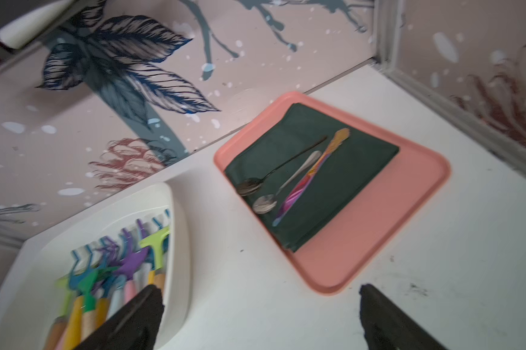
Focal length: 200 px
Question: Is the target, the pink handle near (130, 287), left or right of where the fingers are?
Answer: I'd say left.

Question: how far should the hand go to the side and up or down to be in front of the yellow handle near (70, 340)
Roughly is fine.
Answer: Shift 31 cm to the left and 28 cm down.

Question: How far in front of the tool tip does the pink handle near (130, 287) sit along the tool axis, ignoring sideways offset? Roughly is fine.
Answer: Close to 18 cm.

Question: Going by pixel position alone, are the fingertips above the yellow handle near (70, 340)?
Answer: Yes.

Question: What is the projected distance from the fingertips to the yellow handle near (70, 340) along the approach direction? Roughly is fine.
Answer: 12 cm in the pointing direction.

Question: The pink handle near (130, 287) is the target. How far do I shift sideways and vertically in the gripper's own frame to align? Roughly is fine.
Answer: The sideways and vertical offset from the gripper's axis to the pink handle near (130, 287) is 23 cm to the left and 24 cm down.

